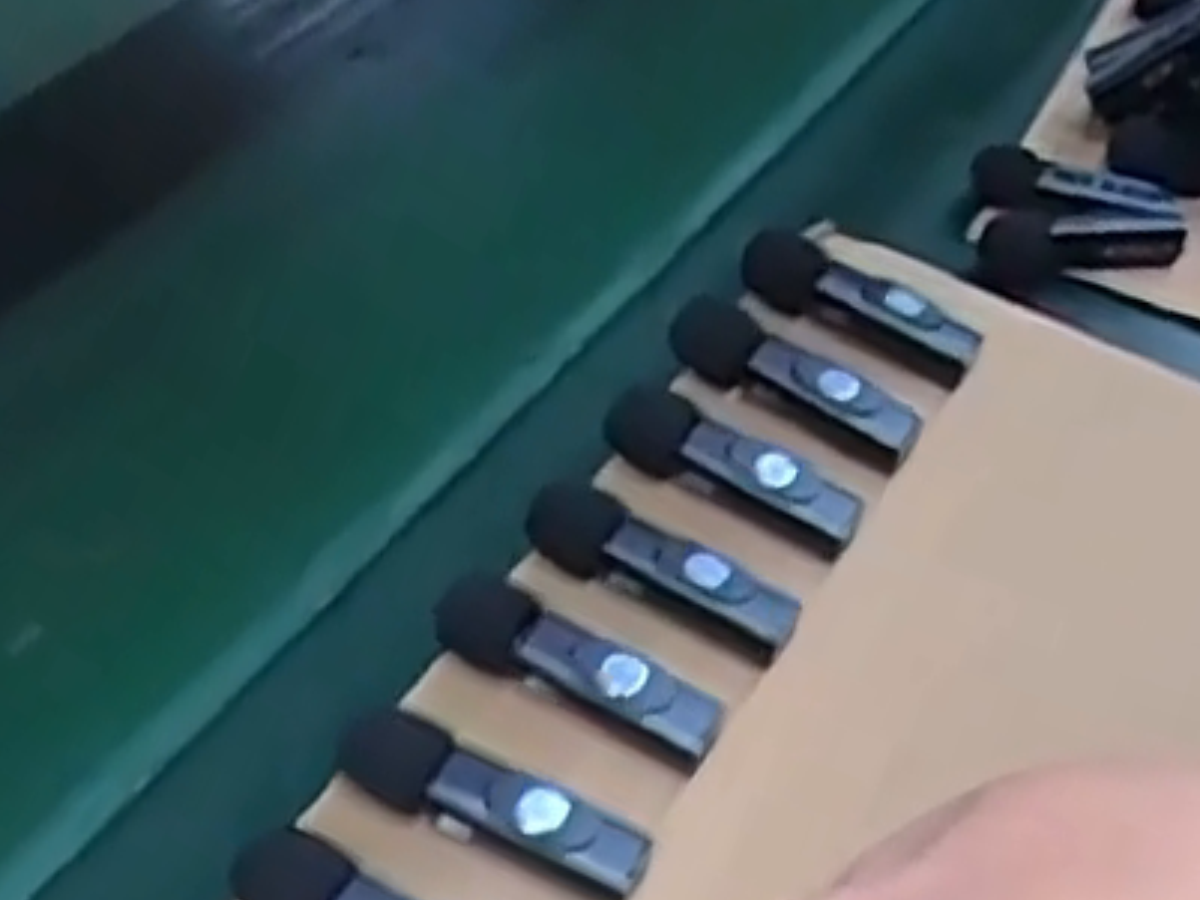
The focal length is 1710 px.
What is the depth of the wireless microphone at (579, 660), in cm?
36.2
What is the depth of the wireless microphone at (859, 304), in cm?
44.8
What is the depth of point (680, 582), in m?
0.373
